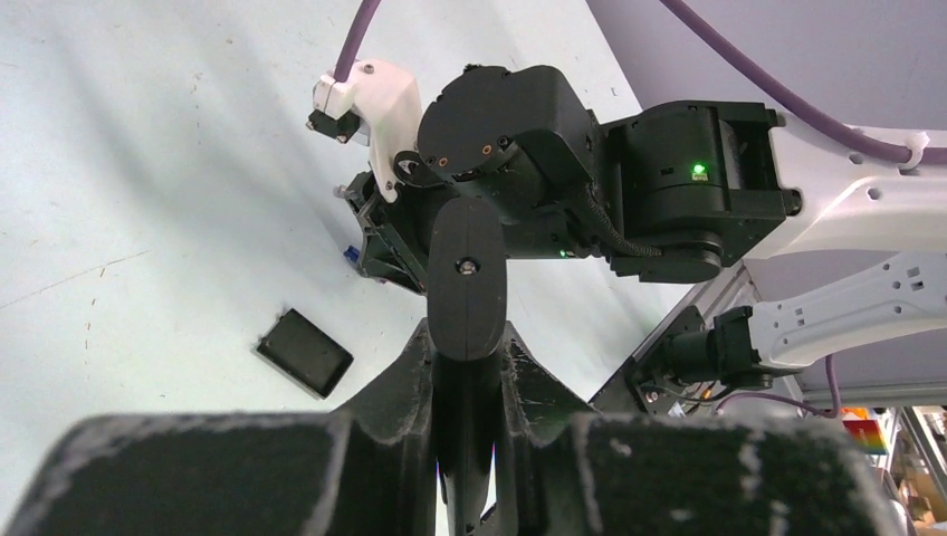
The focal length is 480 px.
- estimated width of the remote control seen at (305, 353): 3.9 cm
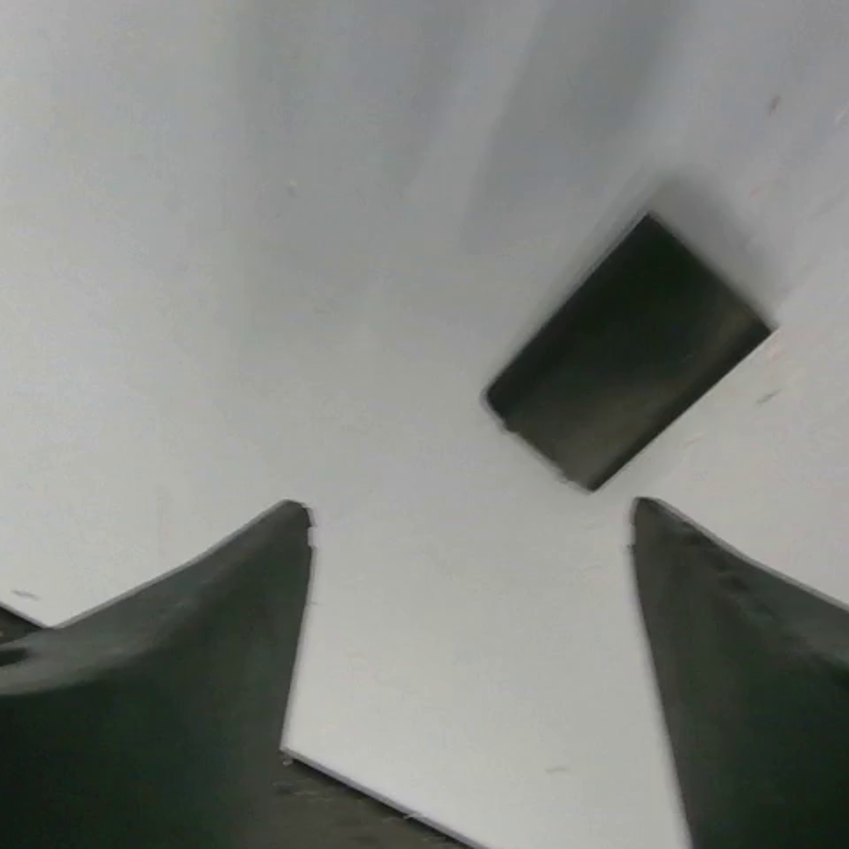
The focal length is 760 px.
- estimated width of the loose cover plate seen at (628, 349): 3.9 cm
